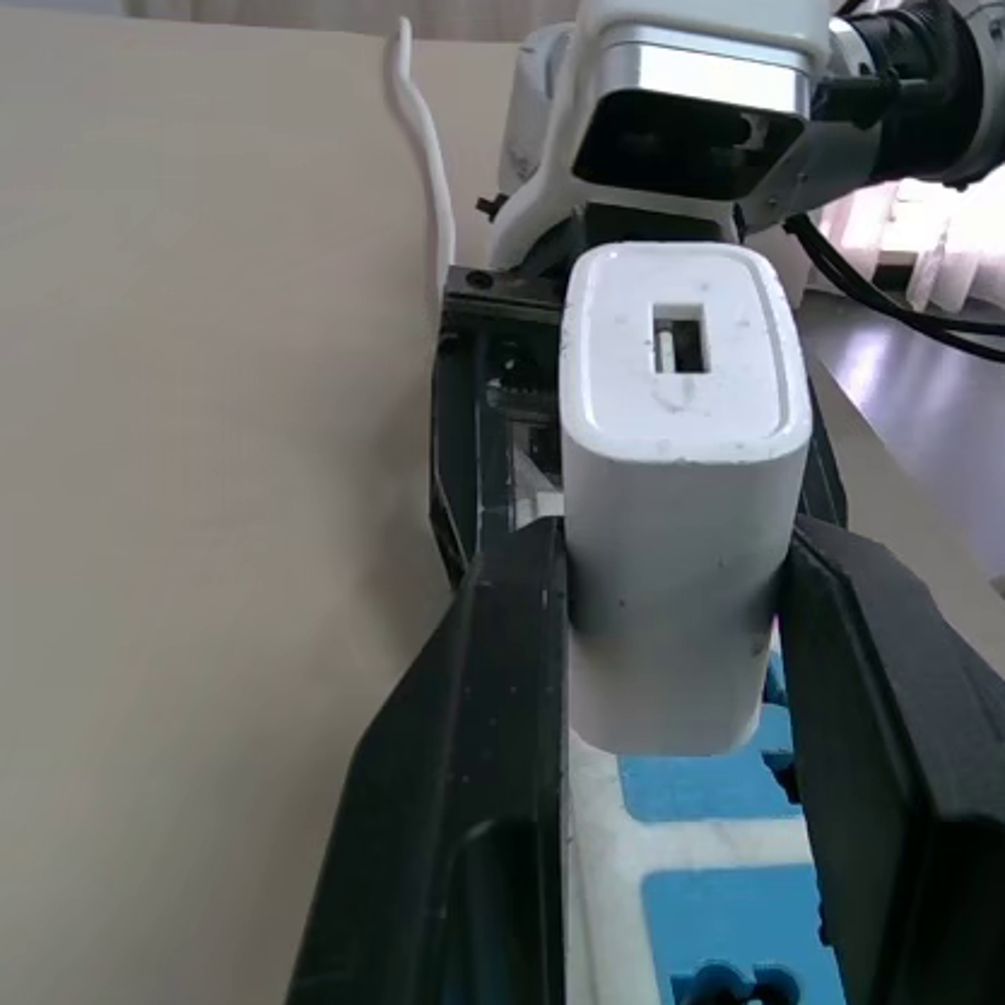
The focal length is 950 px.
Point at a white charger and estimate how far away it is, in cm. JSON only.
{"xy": [678, 500], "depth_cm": 8.6}
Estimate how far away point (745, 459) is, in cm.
8.3
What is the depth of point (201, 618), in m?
0.183
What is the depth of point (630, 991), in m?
0.115
